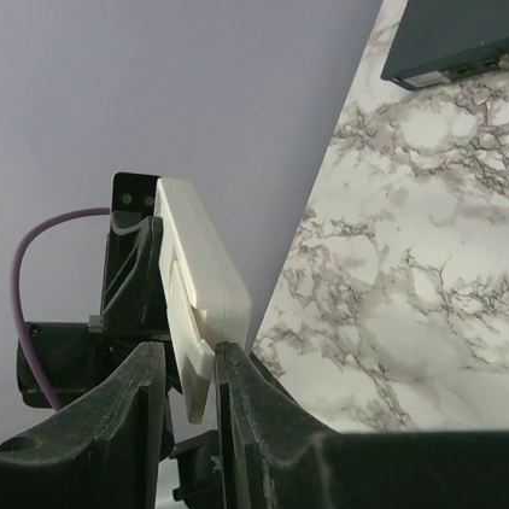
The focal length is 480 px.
From the jaws, how far left or right is the remote control at pixel x=204, y=281? Answer in a sentence.
=> Measured left/right from the fingertips, the remote control at pixel x=204, y=281 sits 0.5 cm right.
Given the gripper's current pointing direction, how far ahead of the fingertips is the remote control at pixel x=204, y=281? Answer in a sentence.
=> The approach depth from the fingertips to the remote control at pixel x=204, y=281 is about 2.3 cm.
